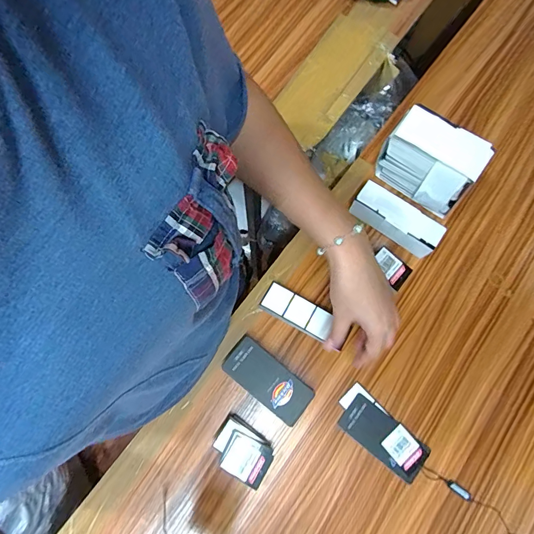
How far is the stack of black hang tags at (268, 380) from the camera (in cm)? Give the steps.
Endpoints: (232, 349), (304, 411)
Real size ~ 11.8 cm
Size in the image = sqrt((304 - 232)**2 + (411 - 349)**2) = 95 px
Focal length ~ 370 px
Depth = focal length * real size / size in the image = 370 * 11.8 / 95 = 46.0 cm
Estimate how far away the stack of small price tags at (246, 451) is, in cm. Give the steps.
Endpoints: (217, 433), (269, 467)
Real size ~ 7.4 cm
Size in the image = sqrt((269 - 217)**2 + (467 - 433)**2) = 62 px
Depth = focal length * real size / size in the image = 370 * 7.4 / 62 = 44.2 cm
